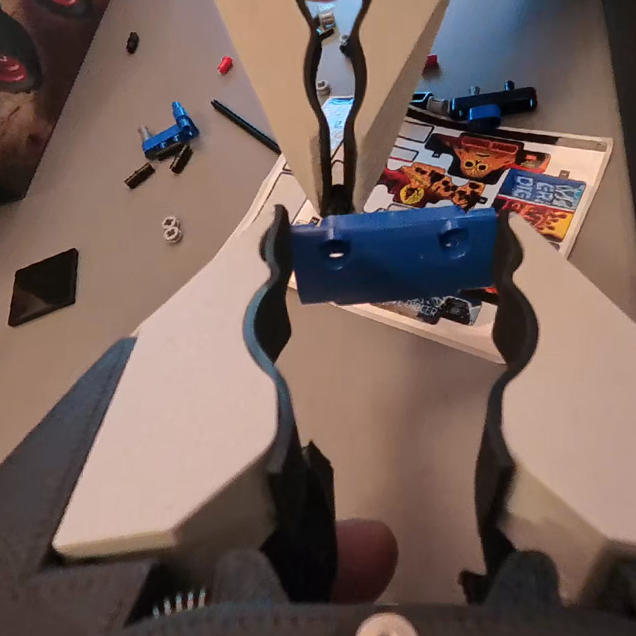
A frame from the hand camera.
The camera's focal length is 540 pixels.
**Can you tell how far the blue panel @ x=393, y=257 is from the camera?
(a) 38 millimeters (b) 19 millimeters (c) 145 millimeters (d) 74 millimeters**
c

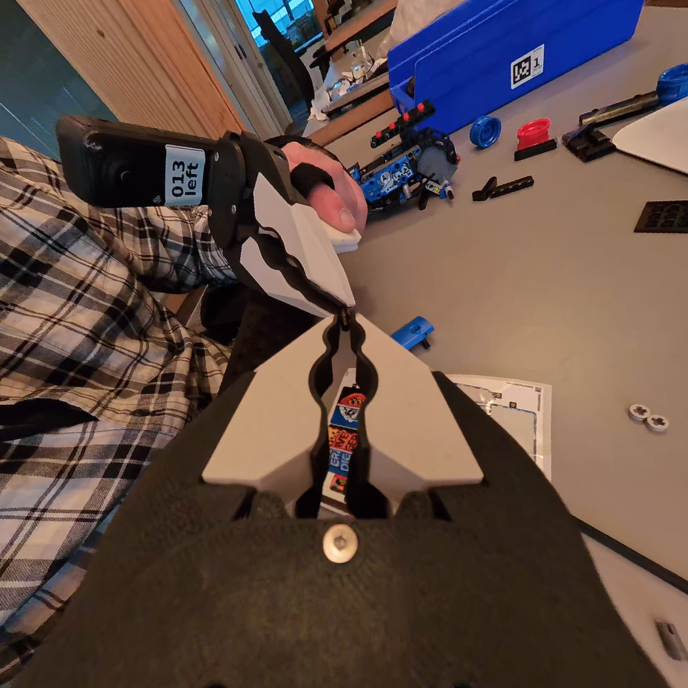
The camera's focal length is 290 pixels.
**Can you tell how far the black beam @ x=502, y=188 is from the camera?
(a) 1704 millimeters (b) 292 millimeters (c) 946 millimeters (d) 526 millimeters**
b

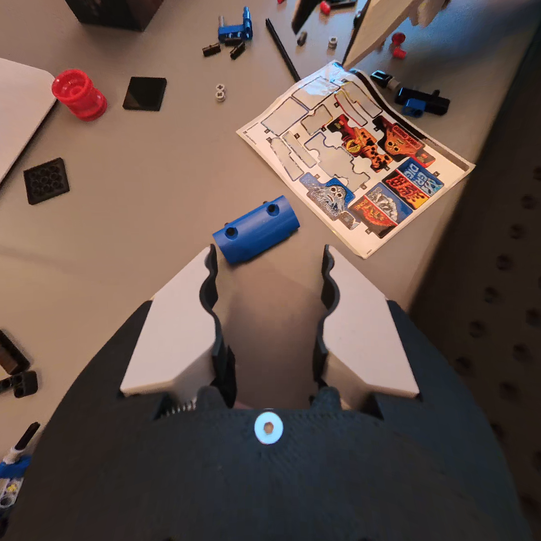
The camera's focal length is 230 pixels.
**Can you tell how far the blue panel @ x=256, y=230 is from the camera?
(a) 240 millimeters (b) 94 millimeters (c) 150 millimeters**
c

